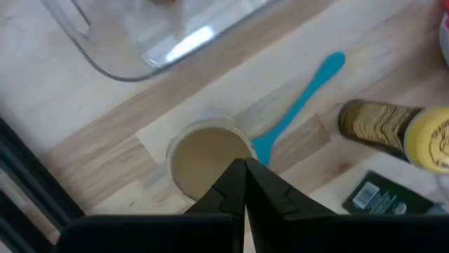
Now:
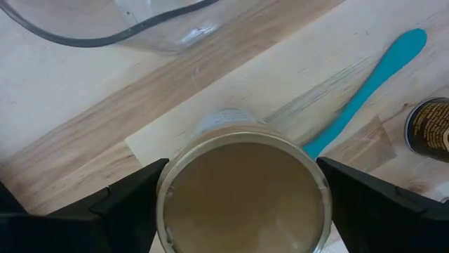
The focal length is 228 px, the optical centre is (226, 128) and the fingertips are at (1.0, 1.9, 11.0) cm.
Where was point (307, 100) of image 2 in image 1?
[265, 102]
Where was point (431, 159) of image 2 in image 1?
[356, 143]
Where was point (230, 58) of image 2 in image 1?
[210, 74]
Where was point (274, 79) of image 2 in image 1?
[242, 88]
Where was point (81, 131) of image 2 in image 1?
[102, 128]
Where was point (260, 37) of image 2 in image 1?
[232, 58]
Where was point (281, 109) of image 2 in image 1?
[247, 110]
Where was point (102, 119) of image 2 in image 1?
[118, 119]
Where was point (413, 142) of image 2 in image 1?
[341, 130]
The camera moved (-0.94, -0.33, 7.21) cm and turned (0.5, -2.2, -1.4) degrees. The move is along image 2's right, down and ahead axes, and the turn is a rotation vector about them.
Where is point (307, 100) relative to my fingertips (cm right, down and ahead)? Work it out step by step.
In image 1: (265, 102)
Lens distortion: small
Without the rotation = (265, 102) rotated by (-0.5, 2.2, 1.4) degrees = (275, 105)
Disparity in x = 275 - 307 = -32 px
Pixels from centre = 275 - 226 = 49 px
Depth = (focal length * move right - pixels from centre * move ahead) / disparity = (228 * (-0.94) - 49 * 7.21) / (-32) = (-214.32 - 353.29) / (-32) = -567.61 / (-32) = 17.7 cm
Right of the camera = (x - centre x) * depth / focal length = (307 - 226) * 17.7 / 228 = 6.3 cm
Down from the camera = (y - centre y) * depth / focal length = (100 - 128) * 17.7 / 228 = -2.2 cm
Offset = (right, down, depth) - fingertips = (6.3, -2.2, 17.7) - (1.0, 1.9, 11.0) = (5.3, -4.1, 6.7) cm
Would closing now pinch that exact spot? no
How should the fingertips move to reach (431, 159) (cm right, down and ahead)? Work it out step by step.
In image 1: (356, 143)
Lens distortion: small
Without the rotation = (356, 143) rotated by (-0.5, 2.2, 1.4) degrees = (368, 149)
Disparity in x = 368 - 431 = -63 px
Pixels from centre = 368 - 226 = 142 px
Depth = (focal length * move right - pixels from centre * move ahead) / disparity = (228 * (-0.94) - 142 * 7.21) / (-63) = (-214.32 - 1023.82) / (-63) = -1238.14 / (-63) = 19.7 cm
Right of the camera ~ 18.0 cm
Down from the camera ~ 2.7 cm
Offset = (right, down, depth) - fingertips = (18.0, 2.7, 19.7) - (1.0, 1.9, 11.0) = (17.0, 0.8, 8.7) cm
Would closing now pinch that exact spot? no
